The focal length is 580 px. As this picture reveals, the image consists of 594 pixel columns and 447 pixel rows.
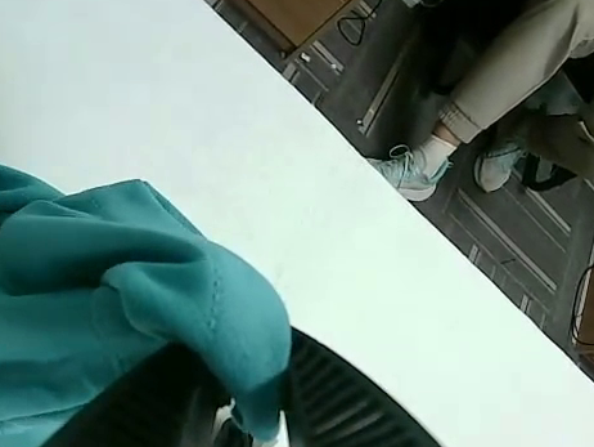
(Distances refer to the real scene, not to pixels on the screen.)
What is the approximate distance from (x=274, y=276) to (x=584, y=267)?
5.764 ft

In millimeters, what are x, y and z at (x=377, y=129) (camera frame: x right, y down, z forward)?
(216, -252, 1578)

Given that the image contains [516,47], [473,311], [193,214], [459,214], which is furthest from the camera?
[459,214]

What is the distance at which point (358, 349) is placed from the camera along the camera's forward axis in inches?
16.26

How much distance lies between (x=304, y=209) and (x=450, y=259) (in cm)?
14.6

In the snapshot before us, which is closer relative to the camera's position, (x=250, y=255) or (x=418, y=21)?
(x=250, y=255)

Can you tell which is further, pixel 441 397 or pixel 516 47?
pixel 516 47

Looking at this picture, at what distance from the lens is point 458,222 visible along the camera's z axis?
5.303 ft

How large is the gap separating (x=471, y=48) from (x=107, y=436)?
1.954 meters

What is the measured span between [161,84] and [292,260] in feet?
0.482

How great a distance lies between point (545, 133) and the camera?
4.929ft

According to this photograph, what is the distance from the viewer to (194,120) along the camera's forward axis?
1.284 feet

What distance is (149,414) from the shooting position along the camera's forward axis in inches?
3.89

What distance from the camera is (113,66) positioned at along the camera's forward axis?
37.0 centimetres

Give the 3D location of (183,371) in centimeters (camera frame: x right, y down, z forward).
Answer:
(-2.2, 2.9, 11.2)

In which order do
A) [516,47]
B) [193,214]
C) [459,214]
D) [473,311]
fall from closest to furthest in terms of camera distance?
[193,214] → [473,311] → [516,47] → [459,214]

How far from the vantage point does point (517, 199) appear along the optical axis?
70.25 inches

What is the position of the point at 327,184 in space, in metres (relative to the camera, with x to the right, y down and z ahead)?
(0.023, -0.029, 0.438)

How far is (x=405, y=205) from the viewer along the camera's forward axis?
1.562 feet

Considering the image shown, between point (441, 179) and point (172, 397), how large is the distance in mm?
1585

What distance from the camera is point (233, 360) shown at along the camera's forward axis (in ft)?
0.388

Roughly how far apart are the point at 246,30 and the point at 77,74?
1.140m

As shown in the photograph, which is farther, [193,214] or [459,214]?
[459,214]
